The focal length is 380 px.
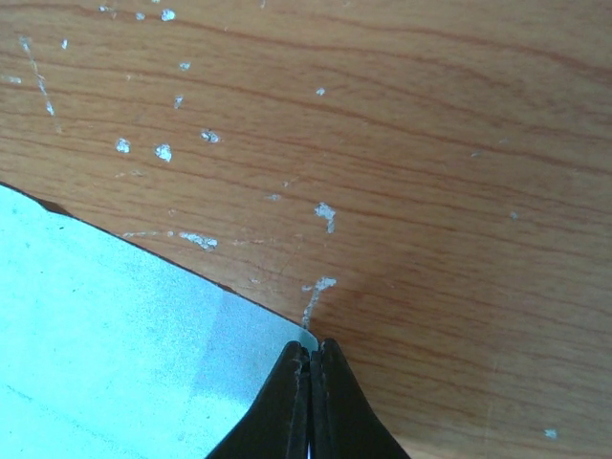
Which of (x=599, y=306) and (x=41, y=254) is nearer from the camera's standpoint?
(x=599, y=306)

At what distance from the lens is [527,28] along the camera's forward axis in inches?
3.06

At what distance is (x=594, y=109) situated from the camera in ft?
0.254

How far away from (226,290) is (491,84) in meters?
0.080

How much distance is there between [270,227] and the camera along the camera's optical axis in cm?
9.5

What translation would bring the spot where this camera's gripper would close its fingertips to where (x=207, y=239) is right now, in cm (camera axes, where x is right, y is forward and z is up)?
(-2.7, 0.3, 2.9)

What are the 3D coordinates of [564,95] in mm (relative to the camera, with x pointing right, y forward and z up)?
(55, 78, 28)

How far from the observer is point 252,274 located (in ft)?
0.320

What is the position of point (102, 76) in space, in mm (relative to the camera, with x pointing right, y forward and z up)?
(-54, 98, 40)

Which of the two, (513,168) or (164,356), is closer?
(513,168)

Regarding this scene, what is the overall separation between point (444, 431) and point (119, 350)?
92mm

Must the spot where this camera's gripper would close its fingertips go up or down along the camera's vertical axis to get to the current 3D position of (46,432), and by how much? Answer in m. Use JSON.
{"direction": "down", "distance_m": 0.033}

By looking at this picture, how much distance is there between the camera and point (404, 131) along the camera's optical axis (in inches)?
3.36

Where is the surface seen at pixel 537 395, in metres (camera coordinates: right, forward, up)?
(0.055, 0.088, -0.040)

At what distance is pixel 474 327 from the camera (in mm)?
89

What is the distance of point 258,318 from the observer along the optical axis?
0.099 m

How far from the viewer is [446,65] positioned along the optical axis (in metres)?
0.082

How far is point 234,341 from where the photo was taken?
0.101 meters

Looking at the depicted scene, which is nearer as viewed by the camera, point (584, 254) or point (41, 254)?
point (584, 254)

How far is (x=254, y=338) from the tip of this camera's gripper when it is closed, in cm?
1.6

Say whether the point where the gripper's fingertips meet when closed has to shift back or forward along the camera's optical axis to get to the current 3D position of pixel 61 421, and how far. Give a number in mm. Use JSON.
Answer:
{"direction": "forward", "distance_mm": 21}

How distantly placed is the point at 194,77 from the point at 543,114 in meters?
0.081

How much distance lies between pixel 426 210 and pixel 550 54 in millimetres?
41

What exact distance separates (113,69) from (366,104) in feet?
0.219
